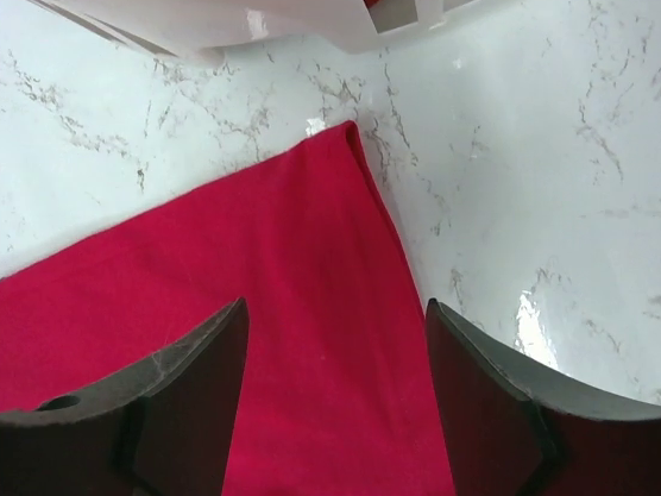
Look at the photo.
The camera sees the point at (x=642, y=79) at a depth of 0.158 metres.
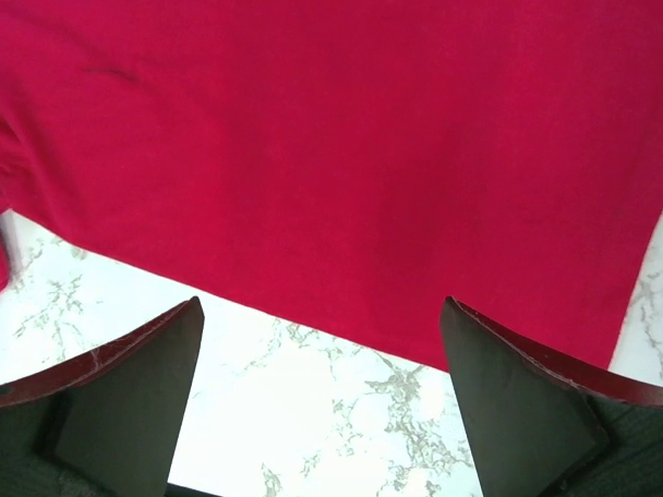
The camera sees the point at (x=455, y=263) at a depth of 0.241 metres.
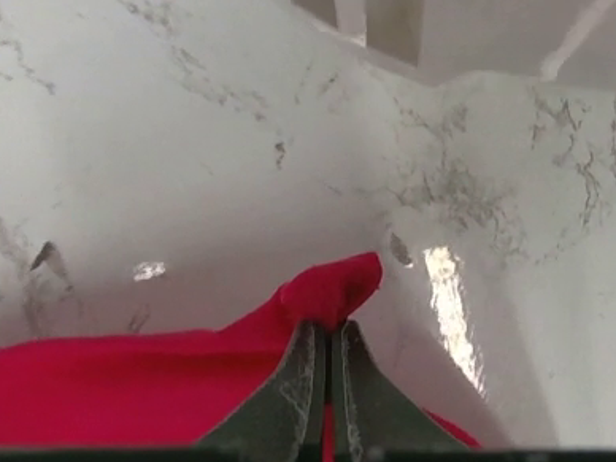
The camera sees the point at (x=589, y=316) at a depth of 0.219 metres.
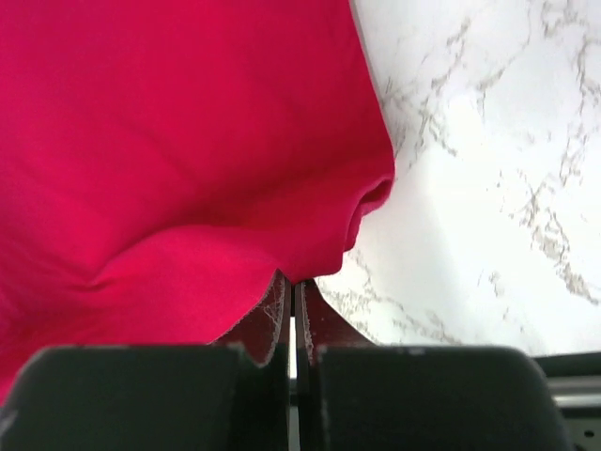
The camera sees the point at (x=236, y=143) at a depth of 0.277 metres.
